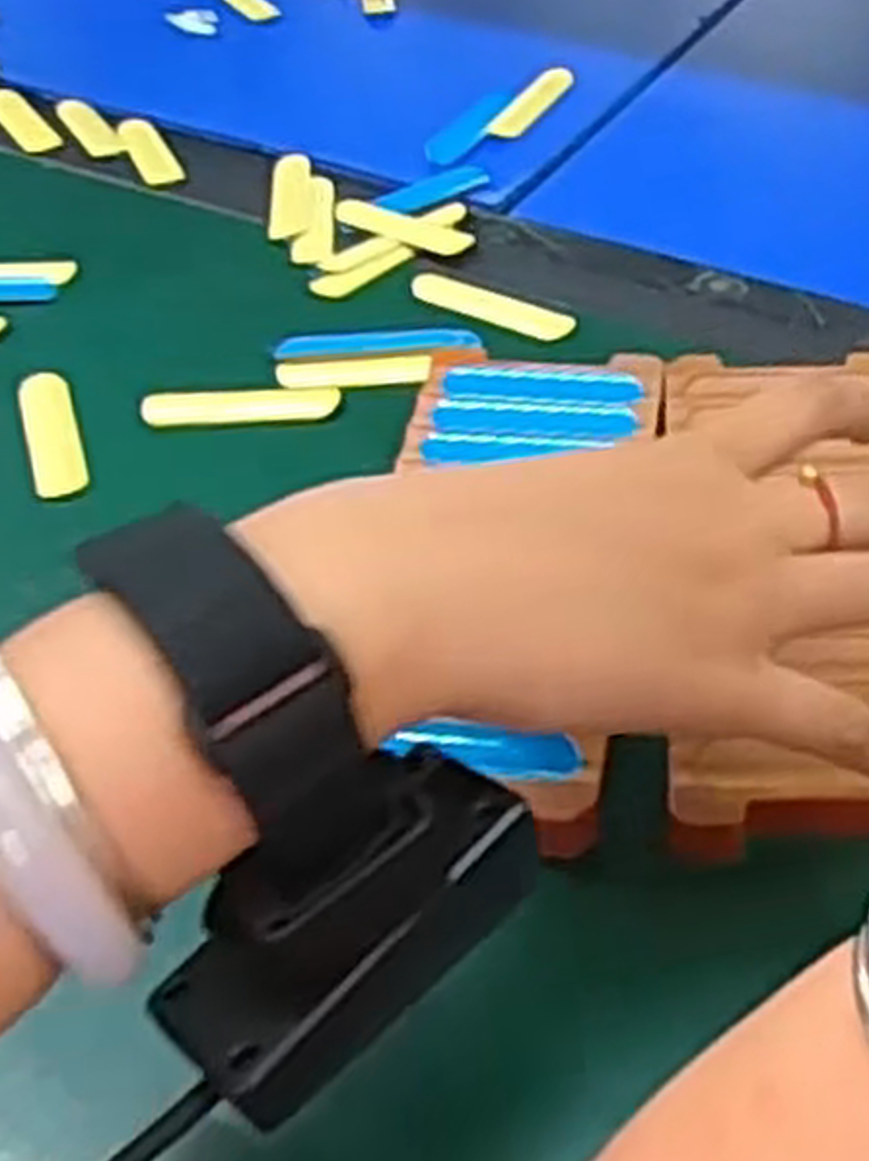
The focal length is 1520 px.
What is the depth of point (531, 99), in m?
0.637
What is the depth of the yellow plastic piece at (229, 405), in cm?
48.3
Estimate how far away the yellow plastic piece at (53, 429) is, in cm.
47.6
